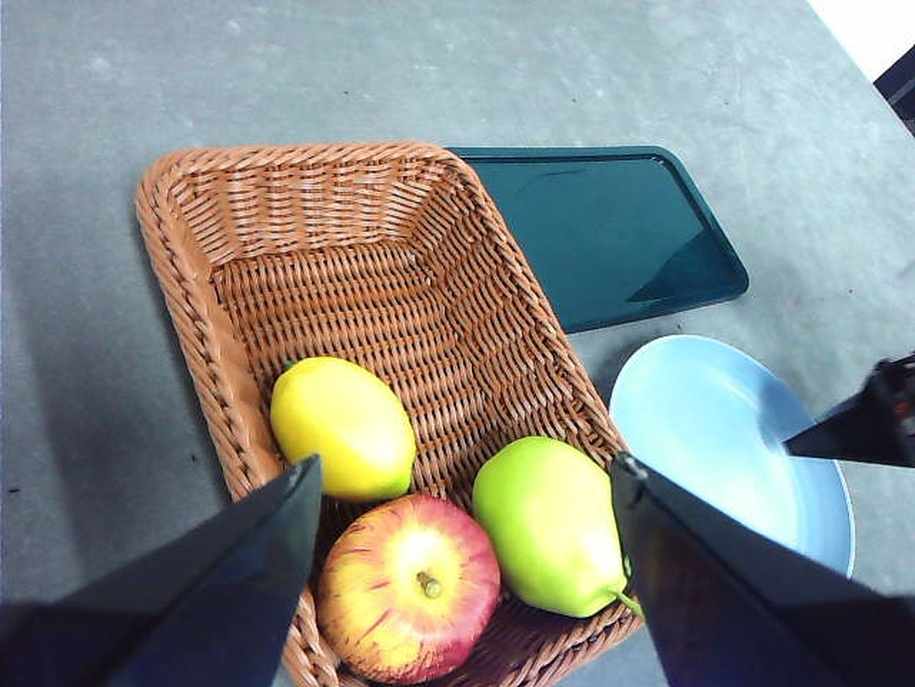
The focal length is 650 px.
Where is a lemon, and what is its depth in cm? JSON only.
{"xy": [345, 424], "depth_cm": 29.3}
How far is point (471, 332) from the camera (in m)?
0.402
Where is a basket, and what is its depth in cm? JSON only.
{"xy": [193, 274], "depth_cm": 29.8}
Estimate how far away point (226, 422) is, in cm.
27.2
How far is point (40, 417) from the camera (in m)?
0.304
